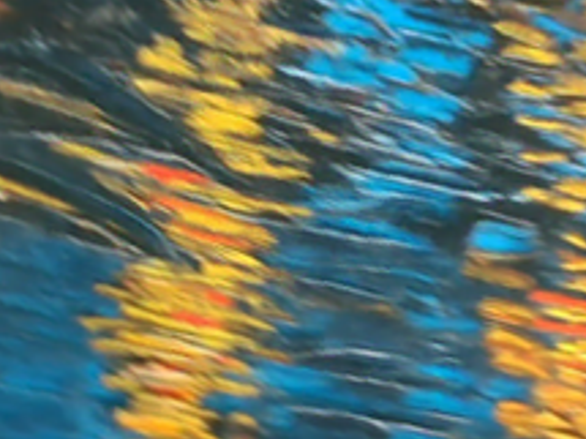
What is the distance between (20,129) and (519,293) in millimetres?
195

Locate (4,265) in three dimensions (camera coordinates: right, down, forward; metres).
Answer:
(-0.107, 0.017, 0.450)

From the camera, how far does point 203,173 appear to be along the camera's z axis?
0.46 m

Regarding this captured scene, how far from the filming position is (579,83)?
0.47 m

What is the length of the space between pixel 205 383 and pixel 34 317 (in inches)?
2.71

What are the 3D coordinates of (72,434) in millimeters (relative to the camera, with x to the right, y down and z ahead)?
(-82, 81, 452)

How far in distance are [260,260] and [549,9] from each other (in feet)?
0.46

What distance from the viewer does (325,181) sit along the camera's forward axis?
0.46 metres

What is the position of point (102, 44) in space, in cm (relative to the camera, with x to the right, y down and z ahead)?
(-7.0, -6.4, 45.3)

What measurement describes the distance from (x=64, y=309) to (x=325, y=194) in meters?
0.11

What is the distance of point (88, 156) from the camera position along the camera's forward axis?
0.45 meters

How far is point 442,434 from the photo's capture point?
463 mm

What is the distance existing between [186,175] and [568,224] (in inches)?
5.61

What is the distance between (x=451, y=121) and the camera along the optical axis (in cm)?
46.4

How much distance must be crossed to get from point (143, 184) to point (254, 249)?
0.158ft

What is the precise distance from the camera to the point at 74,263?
1.483 feet

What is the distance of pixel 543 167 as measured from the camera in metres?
0.47

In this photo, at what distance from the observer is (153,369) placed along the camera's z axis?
0.46m
